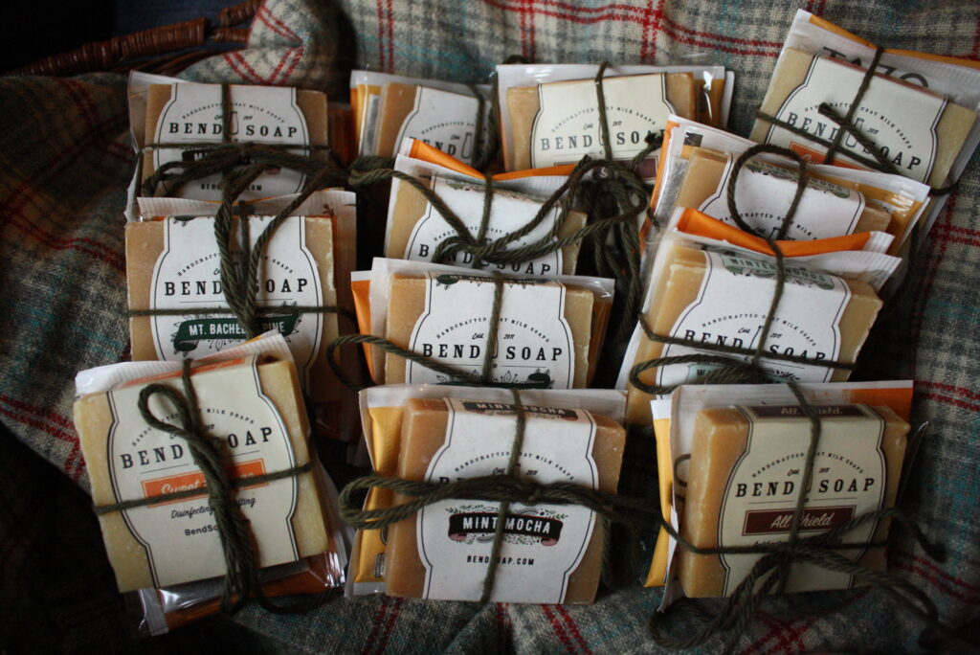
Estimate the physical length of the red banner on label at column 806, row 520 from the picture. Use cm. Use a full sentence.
The longest side of the red banner on label at column 806, row 520 is approximately 4.1 centimeters.
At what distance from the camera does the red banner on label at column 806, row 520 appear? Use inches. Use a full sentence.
From the lens, the red banner on label at column 806, row 520 is about 15.1 inches away.
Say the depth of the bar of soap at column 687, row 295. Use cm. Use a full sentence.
Seen from the camera, the bar of soap at column 687, row 295 lies at a depth of 39.1 centimeters.
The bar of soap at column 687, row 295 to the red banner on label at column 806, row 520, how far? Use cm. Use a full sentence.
The distance separating the bar of soap at column 687, row 295 and the red banner on label at column 806, row 520 is roughly 9.3 centimeters.
